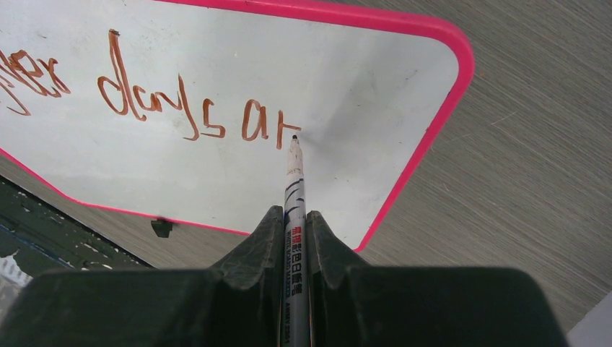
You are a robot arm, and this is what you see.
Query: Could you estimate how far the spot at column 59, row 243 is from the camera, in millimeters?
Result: 412 millimeters
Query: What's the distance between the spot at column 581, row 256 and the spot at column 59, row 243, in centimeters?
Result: 65.7 centimeters
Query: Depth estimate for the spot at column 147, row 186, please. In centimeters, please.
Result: 28.8 centimeters
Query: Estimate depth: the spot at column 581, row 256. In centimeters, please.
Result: 36.6 centimeters
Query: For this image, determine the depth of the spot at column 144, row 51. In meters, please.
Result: 0.149 meters
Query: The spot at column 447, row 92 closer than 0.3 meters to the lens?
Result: Yes
